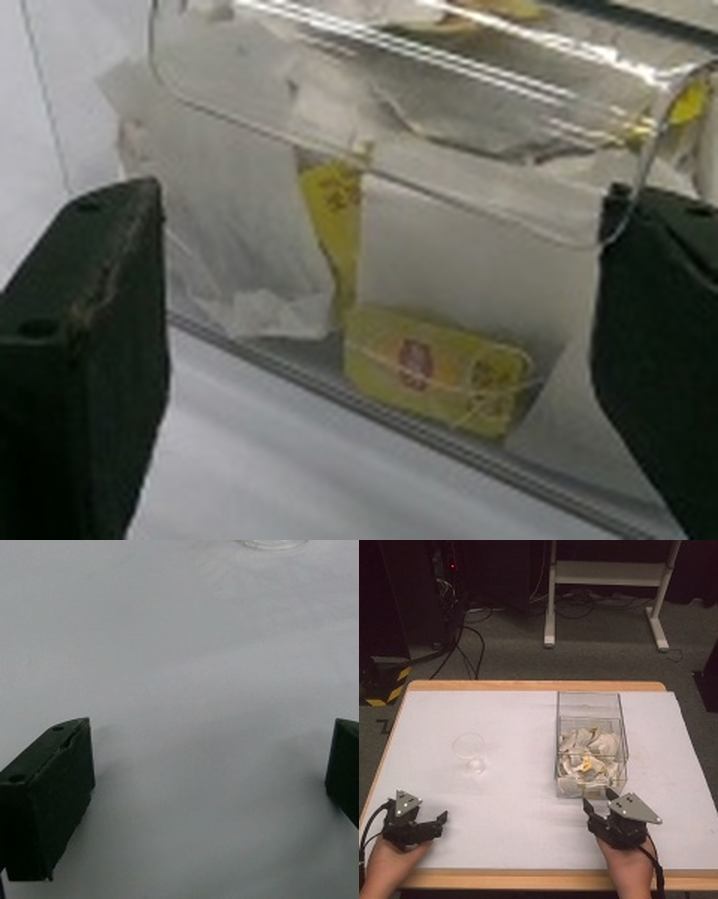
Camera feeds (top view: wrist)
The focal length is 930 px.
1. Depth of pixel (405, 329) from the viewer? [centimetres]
16.2
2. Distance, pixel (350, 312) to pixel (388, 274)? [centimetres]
1.4
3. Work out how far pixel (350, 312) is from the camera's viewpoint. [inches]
6.6
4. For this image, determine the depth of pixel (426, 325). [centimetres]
15.9
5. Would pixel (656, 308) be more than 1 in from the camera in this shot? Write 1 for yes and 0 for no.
1
